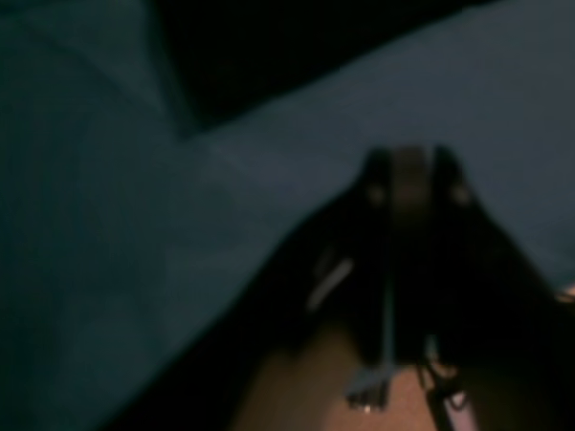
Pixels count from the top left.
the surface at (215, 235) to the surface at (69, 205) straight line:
2 inches
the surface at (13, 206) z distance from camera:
9 inches
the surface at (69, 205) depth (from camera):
9 inches
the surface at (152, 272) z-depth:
8 inches
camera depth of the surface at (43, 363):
8 inches
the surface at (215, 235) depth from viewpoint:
8 inches
